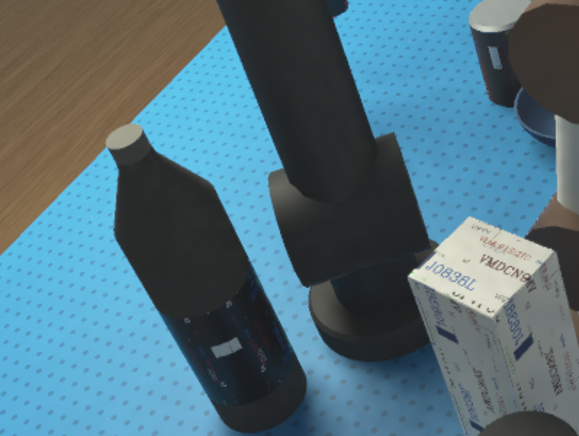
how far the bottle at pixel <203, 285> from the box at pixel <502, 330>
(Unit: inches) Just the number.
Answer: 10
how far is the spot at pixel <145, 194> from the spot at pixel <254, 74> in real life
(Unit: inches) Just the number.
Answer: 5
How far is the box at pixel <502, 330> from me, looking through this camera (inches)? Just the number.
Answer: 27
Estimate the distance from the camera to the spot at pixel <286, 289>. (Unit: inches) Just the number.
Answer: 43
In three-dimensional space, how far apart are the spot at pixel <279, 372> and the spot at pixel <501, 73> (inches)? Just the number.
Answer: 17
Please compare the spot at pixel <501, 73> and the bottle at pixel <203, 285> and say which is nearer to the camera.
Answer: bottle at pixel <203, 285>
